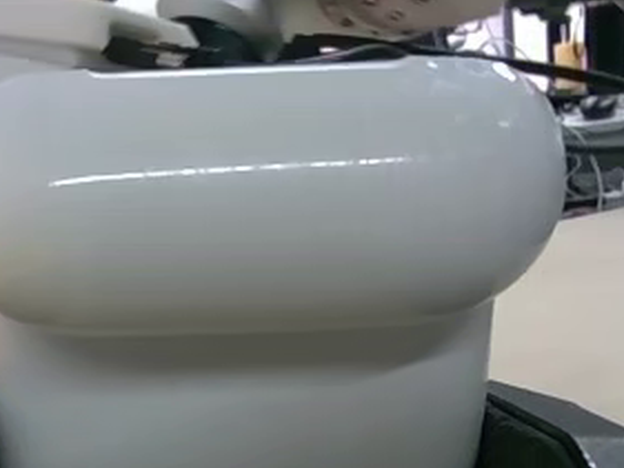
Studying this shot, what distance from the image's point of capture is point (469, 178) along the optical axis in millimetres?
75

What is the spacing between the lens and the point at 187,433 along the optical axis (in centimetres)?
8.0

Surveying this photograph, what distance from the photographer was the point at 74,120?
74 mm

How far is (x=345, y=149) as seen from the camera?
0.075 meters

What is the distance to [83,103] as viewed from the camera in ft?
0.249

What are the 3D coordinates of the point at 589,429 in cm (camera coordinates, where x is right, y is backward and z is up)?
(2.4, -8.1, -1.8)

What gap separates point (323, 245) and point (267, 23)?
278 mm

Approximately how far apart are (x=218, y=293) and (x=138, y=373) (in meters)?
0.013

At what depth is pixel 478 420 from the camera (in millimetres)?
89

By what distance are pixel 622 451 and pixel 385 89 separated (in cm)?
3.7

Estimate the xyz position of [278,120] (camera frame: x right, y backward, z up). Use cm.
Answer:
(-0.3, -7.5, 0.9)

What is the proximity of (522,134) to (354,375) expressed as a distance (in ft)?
0.083

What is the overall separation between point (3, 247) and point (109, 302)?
10 millimetres

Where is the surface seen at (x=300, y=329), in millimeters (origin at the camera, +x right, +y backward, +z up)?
(-1, -78, -8)

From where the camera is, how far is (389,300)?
7.6cm

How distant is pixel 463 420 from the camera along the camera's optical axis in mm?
86

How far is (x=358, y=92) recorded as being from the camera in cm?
7.8
